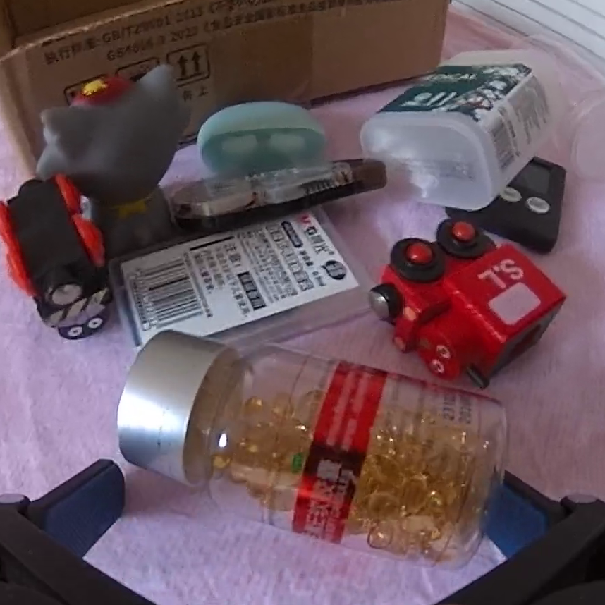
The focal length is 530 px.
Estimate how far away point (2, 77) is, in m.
0.17
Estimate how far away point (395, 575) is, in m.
0.13
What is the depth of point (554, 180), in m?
0.23
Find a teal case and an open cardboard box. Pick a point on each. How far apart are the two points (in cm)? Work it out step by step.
Teal case: at (260, 139), depth: about 22.0 cm
Open cardboard box: at (218, 31), depth: about 20.5 cm
Gap across the image: about 5.4 cm
Depth gap = 22.0 - 20.5 = 1.5 cm
Total distance = sqrt(gap across the image^2 + depth gap^2) = sqrt(5.4^2 + 1.5^2) = 5.6 cm
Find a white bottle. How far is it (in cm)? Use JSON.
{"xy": [457, 136], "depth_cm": 17.5}
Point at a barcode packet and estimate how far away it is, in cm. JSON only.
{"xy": [231, 277], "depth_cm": 18.2}
